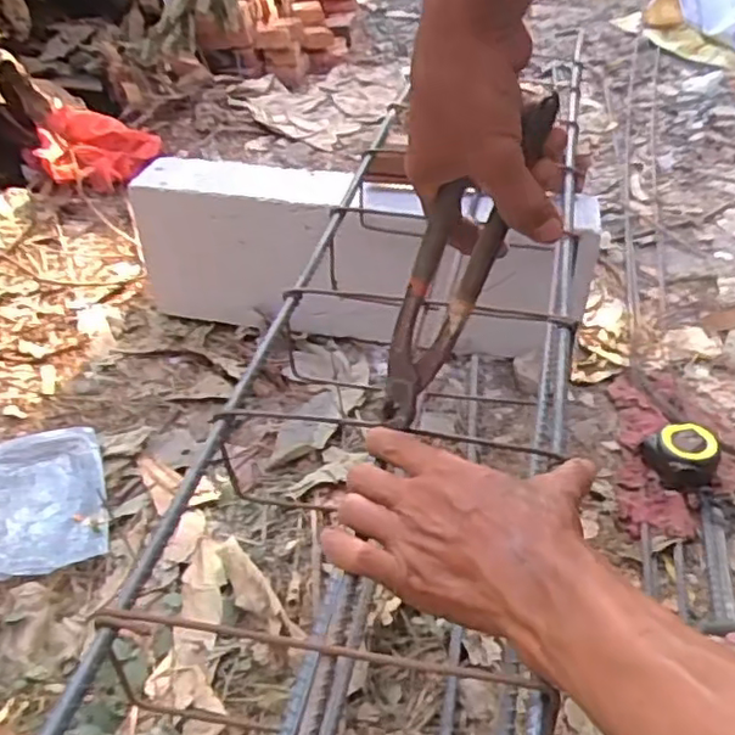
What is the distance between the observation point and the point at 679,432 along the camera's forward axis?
0.789 meters

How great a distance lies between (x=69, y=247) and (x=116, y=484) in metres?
0.496

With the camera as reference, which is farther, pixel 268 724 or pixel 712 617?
pixel 712 617

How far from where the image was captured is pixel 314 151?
4.665 ft

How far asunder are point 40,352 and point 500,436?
0.606 metres

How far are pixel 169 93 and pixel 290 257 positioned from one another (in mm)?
667

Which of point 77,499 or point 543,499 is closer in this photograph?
point 543,499

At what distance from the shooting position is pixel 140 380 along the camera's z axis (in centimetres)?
94.7

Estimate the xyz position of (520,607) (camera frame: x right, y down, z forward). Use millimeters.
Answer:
(75, 118, 357)

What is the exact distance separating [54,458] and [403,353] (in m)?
0.514

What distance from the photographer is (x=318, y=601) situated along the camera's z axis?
2.274 feet

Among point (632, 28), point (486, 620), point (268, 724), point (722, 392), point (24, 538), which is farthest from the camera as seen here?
point (632, 28)

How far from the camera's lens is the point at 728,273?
3.760 ft

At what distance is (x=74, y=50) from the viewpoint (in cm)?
136.4

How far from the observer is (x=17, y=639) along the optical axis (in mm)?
650

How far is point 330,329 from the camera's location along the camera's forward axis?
98.5 cm

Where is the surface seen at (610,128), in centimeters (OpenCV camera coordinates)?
(54.2, -53.3, 163.4)

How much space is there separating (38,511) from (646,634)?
2.171 ft

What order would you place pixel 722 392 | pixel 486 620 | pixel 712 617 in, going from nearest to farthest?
1. pixel 486 620
2. pixel 712 617
3. pixel 722 392

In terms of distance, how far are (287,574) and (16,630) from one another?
24.0 cm

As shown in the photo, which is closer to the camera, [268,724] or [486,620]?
[486,620]

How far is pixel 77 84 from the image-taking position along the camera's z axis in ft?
4.406

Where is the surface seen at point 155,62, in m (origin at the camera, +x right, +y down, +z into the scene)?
(-0.400, -0.574, 1.412)
